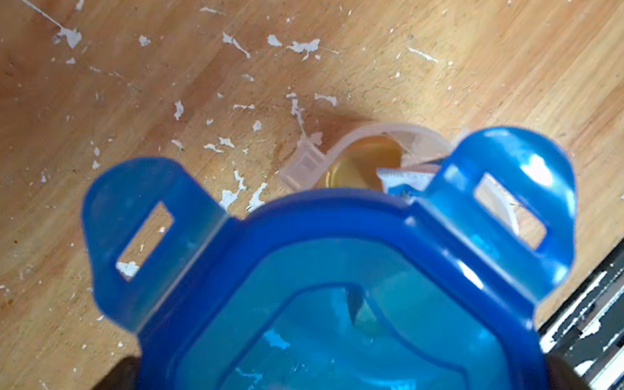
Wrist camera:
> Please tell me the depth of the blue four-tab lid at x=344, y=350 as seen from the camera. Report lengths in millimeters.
92
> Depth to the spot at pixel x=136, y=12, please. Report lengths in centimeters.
26.1
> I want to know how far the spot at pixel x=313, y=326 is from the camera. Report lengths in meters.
0.091
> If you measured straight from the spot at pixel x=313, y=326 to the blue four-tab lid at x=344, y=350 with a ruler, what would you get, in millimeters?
8
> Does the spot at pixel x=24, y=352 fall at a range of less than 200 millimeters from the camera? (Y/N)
N
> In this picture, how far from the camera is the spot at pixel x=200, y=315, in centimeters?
9.2
